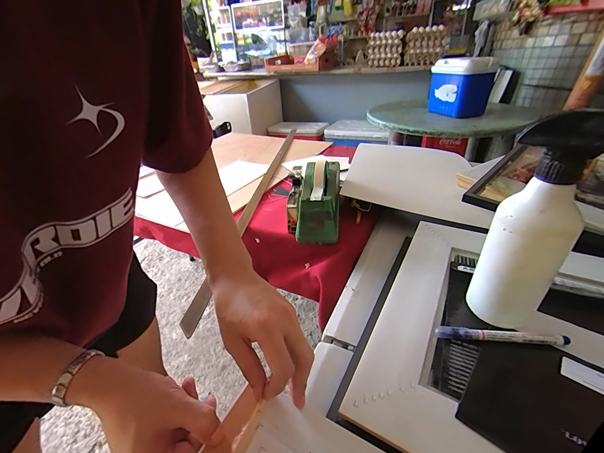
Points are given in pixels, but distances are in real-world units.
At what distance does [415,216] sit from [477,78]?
1.255 meters

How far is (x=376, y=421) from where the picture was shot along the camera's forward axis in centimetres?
25.5

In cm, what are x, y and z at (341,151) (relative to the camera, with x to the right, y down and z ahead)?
(13.9, -26.3, 96.7)

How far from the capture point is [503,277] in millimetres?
305

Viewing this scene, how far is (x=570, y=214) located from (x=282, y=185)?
2.015 ft

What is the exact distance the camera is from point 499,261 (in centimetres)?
30.0

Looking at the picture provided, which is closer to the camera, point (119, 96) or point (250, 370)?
point (119, 96)

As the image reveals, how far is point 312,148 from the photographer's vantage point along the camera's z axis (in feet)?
3.363

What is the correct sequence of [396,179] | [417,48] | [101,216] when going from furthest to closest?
[417,48] → [396,179] → [101,216]

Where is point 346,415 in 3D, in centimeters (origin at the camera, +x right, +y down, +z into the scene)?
(4.2, 17.9, 26.2)

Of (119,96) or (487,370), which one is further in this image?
(487,370)

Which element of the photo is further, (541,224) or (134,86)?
(541,224)

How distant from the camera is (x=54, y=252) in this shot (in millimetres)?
256

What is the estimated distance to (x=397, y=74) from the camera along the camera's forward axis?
2407 millimetres

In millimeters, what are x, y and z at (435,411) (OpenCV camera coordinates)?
(125, 173, 259)

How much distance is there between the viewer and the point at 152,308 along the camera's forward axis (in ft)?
1.838

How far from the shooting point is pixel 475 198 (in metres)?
0.492

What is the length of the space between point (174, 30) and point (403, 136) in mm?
1459

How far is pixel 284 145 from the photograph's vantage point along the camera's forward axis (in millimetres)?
1030

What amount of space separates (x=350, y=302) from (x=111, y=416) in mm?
310

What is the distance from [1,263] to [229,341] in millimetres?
192

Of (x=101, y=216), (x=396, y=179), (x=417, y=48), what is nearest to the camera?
(x=101, y=216)

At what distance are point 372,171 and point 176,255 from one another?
1.394 m
